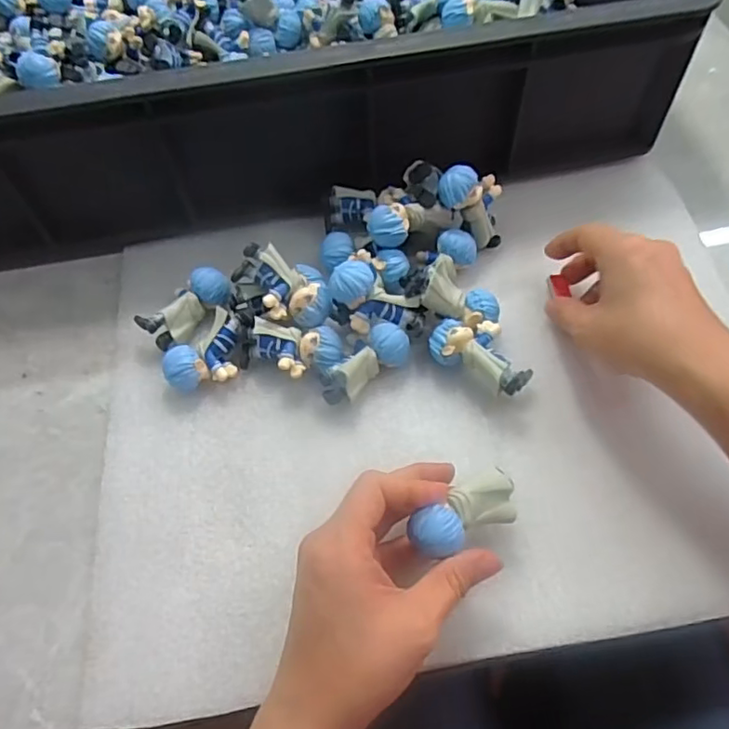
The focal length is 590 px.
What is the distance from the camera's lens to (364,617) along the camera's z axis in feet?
0.789

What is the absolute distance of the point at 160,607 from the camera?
29.9 centimetres

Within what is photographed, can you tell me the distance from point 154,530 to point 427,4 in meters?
0.441

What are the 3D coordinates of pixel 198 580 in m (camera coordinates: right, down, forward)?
(-0.087, 0.113, 0.306)

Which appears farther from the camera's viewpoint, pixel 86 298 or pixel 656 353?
pixel 86 298

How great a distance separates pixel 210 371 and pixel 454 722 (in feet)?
1.029

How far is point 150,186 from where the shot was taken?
41.6cm

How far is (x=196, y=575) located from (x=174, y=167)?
264 millimetres

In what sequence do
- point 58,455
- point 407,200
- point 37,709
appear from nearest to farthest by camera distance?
point 37,709
point 58,455
point 407,200

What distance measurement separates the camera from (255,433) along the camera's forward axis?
35.5 centimetres

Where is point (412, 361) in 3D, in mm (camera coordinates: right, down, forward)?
(30, -2, 371)

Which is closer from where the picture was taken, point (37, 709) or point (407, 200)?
point (37, 709)

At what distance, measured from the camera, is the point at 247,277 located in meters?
0.370

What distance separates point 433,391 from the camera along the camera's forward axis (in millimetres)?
363

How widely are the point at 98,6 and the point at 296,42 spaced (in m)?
0.166

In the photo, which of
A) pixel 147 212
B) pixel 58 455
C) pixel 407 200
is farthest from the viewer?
pixel 147 212

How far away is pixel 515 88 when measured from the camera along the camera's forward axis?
386mm

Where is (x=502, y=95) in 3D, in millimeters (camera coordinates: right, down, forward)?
(92, -179, 391)

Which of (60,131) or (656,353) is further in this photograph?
(60,131)

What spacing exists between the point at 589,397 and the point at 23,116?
0.372 metres

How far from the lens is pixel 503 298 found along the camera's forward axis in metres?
0.396

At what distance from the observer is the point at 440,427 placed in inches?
13.77

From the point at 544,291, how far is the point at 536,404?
0.083 meters
